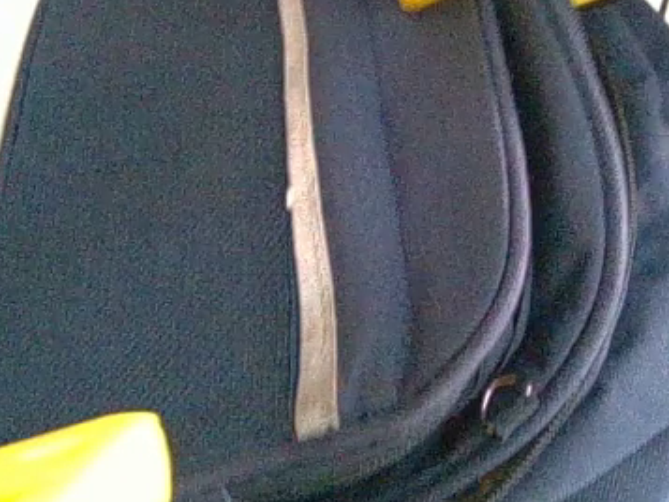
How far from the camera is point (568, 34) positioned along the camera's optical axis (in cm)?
16.8

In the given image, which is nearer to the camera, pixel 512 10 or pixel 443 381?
pixel 443 381

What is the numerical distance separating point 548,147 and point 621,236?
0.026m

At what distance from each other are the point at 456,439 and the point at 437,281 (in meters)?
0.034

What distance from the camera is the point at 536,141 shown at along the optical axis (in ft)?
0.550

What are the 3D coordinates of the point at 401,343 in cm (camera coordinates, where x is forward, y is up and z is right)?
(16.3, -2.0, 1.5)

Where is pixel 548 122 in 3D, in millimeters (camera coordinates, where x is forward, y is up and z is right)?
(166, 30, 49)

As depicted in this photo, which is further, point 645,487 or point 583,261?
point 645,487

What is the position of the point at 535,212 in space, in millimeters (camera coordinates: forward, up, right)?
(165, 9, 46)

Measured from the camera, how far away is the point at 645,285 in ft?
0.573

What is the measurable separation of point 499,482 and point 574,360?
0.102ft

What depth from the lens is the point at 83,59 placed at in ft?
0.808

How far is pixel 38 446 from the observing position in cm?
8.7

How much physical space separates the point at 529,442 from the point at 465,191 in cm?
5.6

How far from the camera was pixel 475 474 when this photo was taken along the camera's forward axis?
6.23 inches

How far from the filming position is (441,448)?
0.528 ft

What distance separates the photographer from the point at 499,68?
0.170 metres

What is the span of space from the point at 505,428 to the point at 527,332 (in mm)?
21

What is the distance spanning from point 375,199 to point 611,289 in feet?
0.192

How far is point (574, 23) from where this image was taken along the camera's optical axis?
0.169 m
